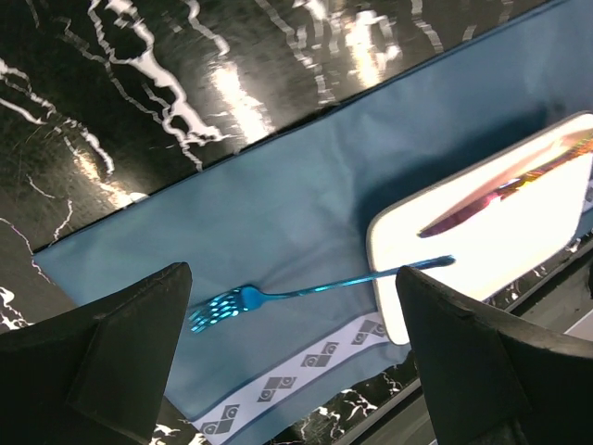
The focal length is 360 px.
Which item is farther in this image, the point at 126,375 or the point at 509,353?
the point at 126,375

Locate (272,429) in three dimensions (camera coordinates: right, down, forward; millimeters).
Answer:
(-25, 206, 363)

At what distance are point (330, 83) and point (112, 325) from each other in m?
0.206

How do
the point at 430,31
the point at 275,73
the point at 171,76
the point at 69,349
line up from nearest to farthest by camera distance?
the point at 69,349
the point at 171,76
the point at 275,73
the point at 430,31

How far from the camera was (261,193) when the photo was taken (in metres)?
0.252

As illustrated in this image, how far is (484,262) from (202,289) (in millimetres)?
282

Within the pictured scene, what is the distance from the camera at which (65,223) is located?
21.1 cm

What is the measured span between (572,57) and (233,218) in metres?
0.332

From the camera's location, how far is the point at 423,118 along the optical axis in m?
0.282

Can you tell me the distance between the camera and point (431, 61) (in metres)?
0.265

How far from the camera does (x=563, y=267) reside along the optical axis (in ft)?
1.580

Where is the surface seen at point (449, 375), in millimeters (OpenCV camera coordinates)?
(42, 42, 99)

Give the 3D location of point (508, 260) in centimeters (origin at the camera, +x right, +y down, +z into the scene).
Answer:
(21.9, 3.7, 37.4)

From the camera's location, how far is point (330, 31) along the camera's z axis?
22.7 centimetres

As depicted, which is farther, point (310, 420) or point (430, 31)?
point (310, 420)

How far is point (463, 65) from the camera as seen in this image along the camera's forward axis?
27.6 cm

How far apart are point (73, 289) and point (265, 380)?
0.607 feet

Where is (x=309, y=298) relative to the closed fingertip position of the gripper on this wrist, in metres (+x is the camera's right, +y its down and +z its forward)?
(0.012, 0.043, 0.162)

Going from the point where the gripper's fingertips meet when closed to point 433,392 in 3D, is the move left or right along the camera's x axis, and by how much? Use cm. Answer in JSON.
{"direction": "right", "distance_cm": 4.4}

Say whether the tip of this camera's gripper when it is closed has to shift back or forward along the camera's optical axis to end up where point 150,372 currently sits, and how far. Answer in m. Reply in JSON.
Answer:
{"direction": "back", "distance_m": 0.039}

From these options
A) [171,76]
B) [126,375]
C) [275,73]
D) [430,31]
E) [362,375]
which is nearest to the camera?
[126,375]

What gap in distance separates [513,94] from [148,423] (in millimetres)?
354

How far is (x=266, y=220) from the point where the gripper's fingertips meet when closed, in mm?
117

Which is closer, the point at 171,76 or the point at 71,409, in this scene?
the point at 71,409

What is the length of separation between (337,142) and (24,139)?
0.613 feet

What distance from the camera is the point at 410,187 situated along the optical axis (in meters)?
0.305

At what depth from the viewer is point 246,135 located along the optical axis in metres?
0.233
